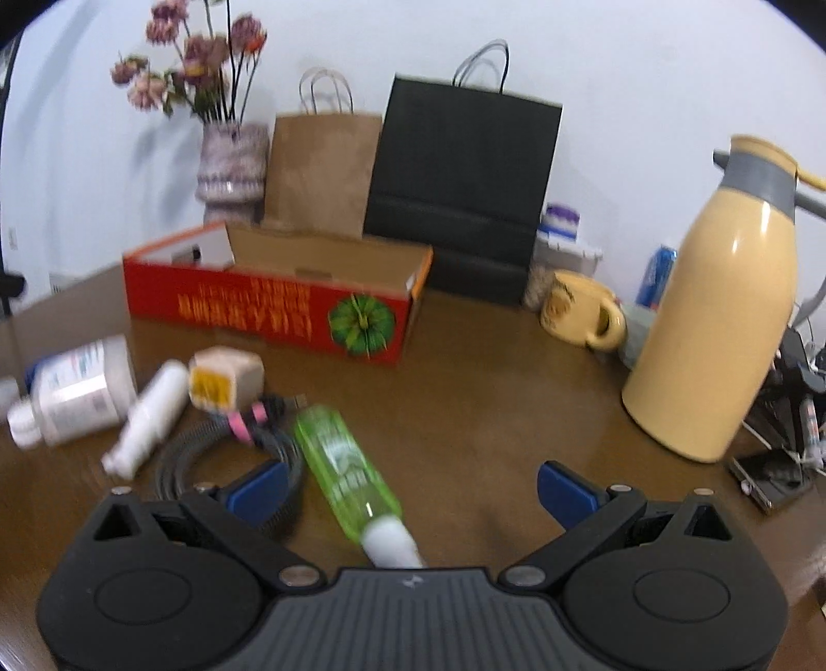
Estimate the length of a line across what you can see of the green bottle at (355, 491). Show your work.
Real size ~ 3.0 cm
Edge pixels: (330, 505), (382, 478)
Size in pixels = sqrt((382 - 330)**2 + (505 - 478)**2) = 59 px
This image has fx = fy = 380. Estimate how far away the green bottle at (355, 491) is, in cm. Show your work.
Distance from the camera = focal length * real size / size in pixels = 380 * 3.0 / 59 = 19.3 cm
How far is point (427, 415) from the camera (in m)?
0.296
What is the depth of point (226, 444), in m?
0.224
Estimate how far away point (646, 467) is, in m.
0.278
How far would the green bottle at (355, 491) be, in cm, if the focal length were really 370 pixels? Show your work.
Distance from the camera = focal length * real size / size in pixels = 370 * 3.0 / 59 = 18.8 cm
